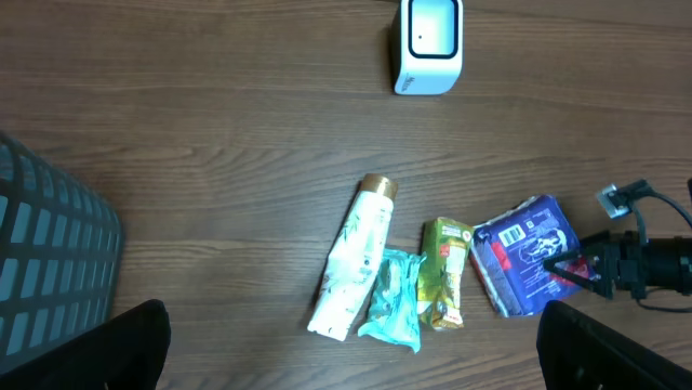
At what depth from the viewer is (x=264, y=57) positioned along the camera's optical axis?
508 mm

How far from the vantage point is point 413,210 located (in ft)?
1.63

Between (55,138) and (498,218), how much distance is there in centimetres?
59.8

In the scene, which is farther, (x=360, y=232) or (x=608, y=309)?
(x=608, y=309)

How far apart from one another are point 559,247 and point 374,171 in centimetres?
26.1

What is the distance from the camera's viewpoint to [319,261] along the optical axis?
0.46m

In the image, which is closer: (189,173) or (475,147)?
(189,173)

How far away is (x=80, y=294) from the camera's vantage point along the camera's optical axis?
32.0 centimetres

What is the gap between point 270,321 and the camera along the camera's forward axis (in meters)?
0.44

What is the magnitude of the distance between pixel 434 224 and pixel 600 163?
12.82 inches

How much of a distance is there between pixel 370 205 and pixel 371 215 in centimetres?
1.3

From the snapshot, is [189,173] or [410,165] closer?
[189,173]

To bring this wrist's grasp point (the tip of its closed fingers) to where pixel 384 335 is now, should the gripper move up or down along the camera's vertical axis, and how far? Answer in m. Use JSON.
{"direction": "down", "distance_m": 0.135}

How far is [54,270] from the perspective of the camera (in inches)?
10.72

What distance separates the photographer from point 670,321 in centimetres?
52.5

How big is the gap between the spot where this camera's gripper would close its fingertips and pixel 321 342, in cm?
38.1

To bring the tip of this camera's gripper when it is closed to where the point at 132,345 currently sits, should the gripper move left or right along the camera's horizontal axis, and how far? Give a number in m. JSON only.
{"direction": "left", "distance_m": 0.049}

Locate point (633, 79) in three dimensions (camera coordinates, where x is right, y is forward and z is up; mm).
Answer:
(498, 607, 203)

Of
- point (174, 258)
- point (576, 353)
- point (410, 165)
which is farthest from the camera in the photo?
point (410, 165)

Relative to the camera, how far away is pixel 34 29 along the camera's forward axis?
46.5 cm

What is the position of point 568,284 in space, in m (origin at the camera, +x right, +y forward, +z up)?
(0.283, 0.448, -0.114)

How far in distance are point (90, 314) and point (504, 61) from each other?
0.66m

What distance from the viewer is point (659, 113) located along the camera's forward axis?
0.60m

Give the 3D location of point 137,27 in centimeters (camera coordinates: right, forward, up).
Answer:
(-29.6, 48.8, 23.6)

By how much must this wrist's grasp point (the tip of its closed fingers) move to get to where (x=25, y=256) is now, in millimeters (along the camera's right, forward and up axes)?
(-217, 139, -7)

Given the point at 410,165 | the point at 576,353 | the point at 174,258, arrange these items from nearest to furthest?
the point at 576,353
the point at 174,258
the point at 410,165

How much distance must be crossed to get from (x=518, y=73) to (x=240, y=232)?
0.50 m
